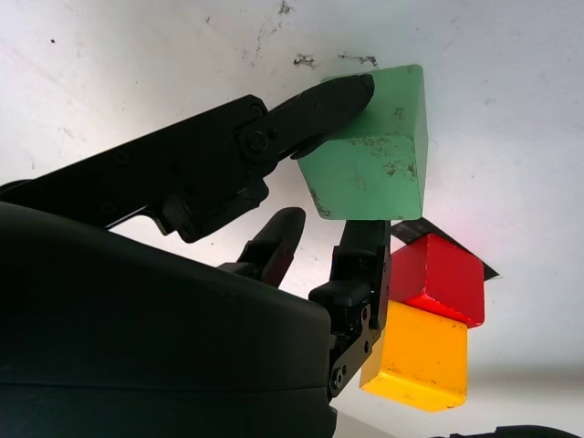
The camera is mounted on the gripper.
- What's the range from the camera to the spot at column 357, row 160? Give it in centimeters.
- approximately 12.9 centimeters
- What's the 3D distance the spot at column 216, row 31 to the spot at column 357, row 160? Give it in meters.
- approximately 0.097 meters
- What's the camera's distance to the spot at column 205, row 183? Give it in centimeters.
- approximately 8.7 centimeters
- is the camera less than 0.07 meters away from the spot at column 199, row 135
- no
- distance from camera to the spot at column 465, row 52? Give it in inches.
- approximately 5.7 inches
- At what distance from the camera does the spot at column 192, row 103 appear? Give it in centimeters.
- approximately 20.5 centimeters
